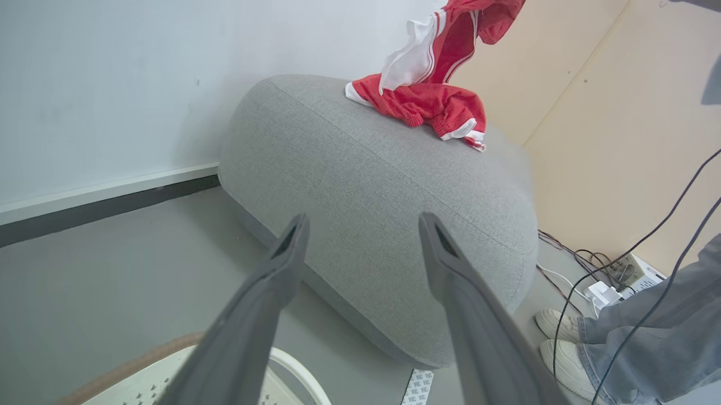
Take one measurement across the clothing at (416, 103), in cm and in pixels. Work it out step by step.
Physical size ≈ 24.9 cm
Endpoints: (350, 83), (485, 124)
Size in pixels = √((485 − 350)² + (124 − 83)²) = 141 px
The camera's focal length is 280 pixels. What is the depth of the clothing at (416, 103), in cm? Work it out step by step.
Depth = focal length × physical size ÷ size in pixels = 280 × 24.9 ÷ 141 = 49.4 cm
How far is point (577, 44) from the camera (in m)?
1.08
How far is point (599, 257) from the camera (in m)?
1.27
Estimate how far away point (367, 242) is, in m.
0.39
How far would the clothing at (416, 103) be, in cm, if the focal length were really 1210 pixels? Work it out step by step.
Depth = focal length × physical size ÷ size in pixels = 1210 × 24.9 ÷ 141 = 213.7 cm
